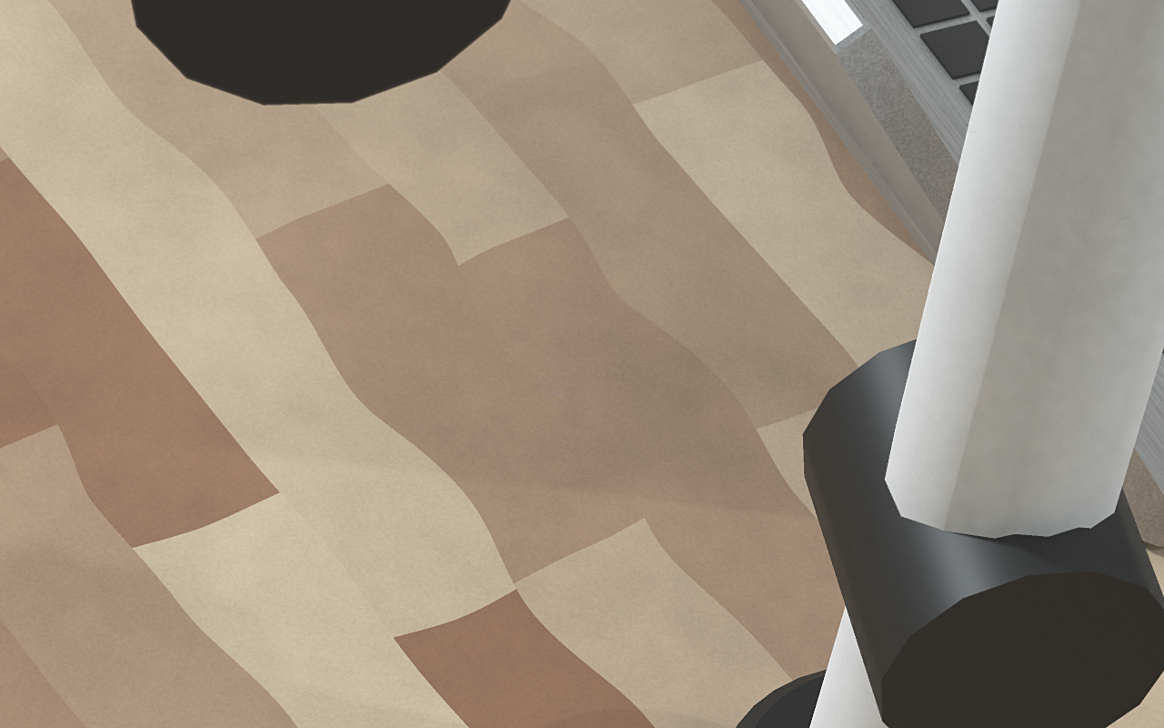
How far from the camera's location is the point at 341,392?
982 mm

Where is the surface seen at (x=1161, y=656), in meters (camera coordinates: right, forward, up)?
(0.106, 0.814, -0.053)

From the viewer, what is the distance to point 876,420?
82.1cm

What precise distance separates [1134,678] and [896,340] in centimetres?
21.4

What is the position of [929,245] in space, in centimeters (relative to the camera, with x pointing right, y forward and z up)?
(8.1, 103.4, 2.8)

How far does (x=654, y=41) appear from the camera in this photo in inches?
42.43

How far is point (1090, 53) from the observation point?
712 millimetres

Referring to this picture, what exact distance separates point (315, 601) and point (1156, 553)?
189 mm

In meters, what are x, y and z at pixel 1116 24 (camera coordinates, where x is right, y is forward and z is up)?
(0.085, 0.706, 0.054)

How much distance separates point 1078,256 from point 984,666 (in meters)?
0.096

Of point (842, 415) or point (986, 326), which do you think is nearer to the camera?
point (986, 326)

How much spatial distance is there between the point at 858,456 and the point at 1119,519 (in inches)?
1.95

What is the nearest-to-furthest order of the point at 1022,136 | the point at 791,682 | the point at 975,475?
the point at 1022,136 < the point at 975,475 < the point at 791,682

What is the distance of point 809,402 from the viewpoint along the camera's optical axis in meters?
1.001

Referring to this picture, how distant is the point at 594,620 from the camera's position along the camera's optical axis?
94.7 cm

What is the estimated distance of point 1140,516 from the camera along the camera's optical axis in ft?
3.172

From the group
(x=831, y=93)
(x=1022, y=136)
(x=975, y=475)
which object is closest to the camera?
(x=1022, y=136)

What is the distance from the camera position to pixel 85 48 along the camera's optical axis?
104.6 cm

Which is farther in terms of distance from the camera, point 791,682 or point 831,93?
point 831,93

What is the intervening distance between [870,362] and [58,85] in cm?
27.9

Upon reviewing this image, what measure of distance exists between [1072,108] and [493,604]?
26.2 centimetres

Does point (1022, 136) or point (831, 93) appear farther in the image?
point (831, 93)

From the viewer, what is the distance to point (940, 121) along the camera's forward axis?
105.4cm
